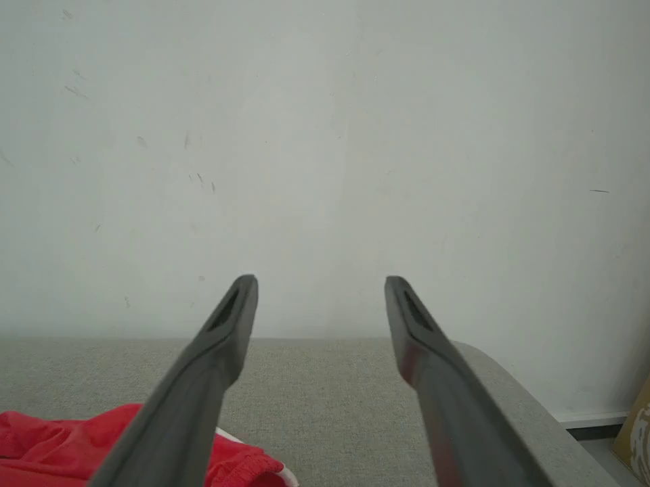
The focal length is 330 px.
### Range to point (615, 176)?
20.3 inches.

### Where along the depth axis is point (304, 201), counting from the camera?
18.8 inches.

### quick check: point (583, 293) or point (323, 235) closer to cam?
Point (323, 235).

### Hey, which is nearer the camera, point (496, 95) or point (577, 320)?
Point (496, 95).

### how about point (598, 299), is it farther than 11 inches from the camera
Yep.

### What's the distance between point (304, 201) and point (583, 293)?
20.5 inches.

